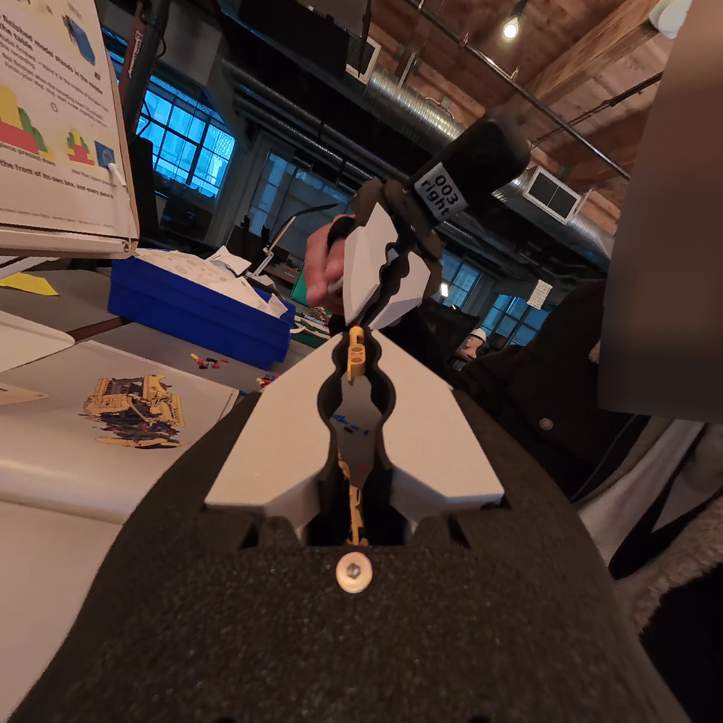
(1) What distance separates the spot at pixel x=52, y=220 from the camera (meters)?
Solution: 0.260 m
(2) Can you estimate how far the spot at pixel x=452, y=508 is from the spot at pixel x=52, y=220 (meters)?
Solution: 0.377 m
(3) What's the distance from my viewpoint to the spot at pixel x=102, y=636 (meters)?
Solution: 0.046 m
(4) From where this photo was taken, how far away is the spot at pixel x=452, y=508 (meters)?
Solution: 0.064 m
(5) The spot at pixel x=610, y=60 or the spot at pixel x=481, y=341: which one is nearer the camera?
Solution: The spot at pixel x=610, y=60
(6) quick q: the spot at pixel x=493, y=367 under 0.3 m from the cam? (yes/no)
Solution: No
